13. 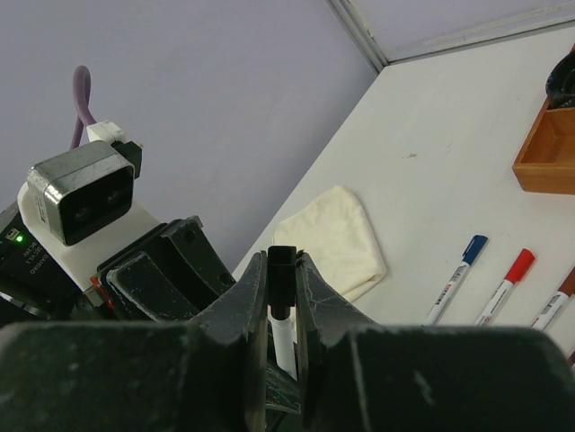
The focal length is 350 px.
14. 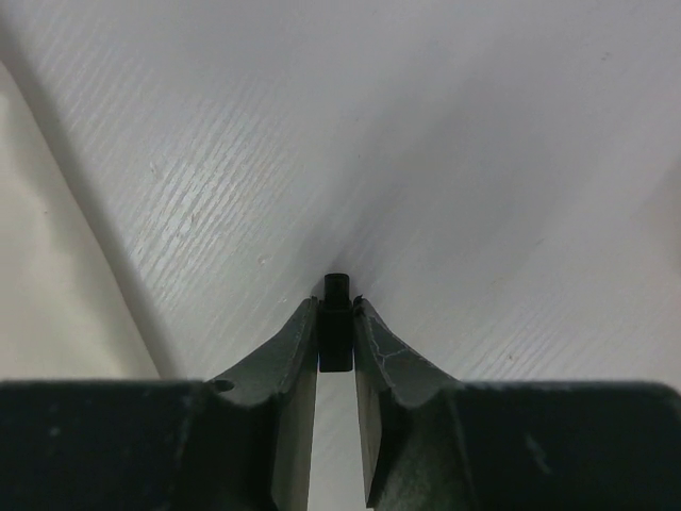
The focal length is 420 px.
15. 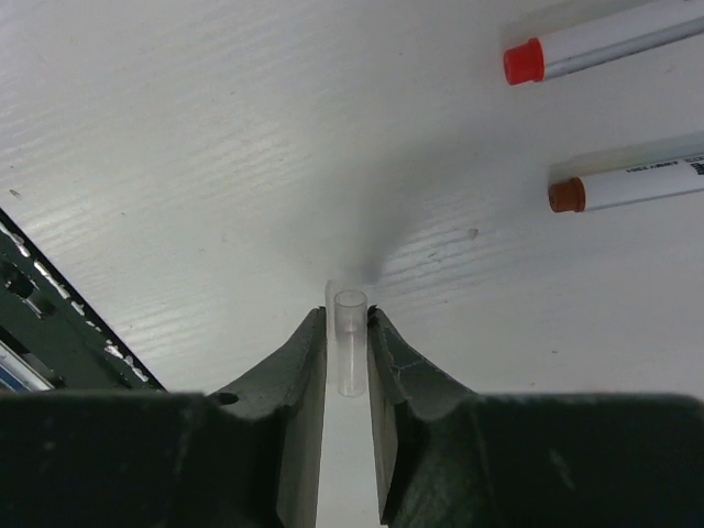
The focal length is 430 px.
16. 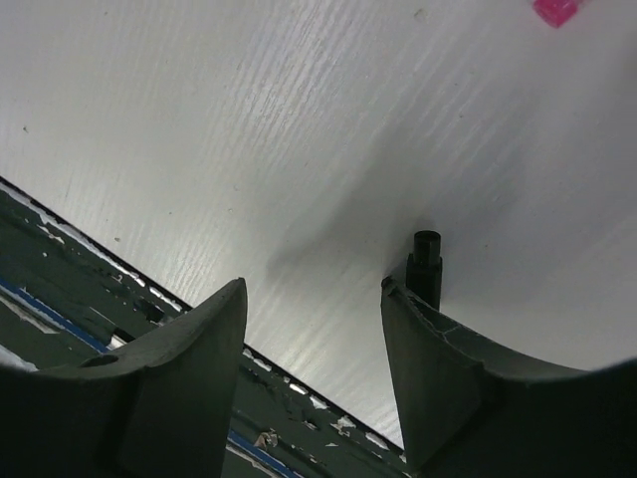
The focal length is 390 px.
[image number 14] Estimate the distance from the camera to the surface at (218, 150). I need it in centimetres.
13.7

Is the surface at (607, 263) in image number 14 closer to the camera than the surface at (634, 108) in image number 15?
no

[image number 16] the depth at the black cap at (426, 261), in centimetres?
13.5

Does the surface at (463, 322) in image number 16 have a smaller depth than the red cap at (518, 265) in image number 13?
yes

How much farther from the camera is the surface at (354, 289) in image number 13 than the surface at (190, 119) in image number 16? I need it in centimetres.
36.6

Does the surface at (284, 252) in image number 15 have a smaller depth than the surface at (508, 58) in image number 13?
yes

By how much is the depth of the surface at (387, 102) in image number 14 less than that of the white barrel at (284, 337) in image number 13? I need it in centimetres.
2.5

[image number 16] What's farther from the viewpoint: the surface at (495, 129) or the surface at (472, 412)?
surface at (495, 129)

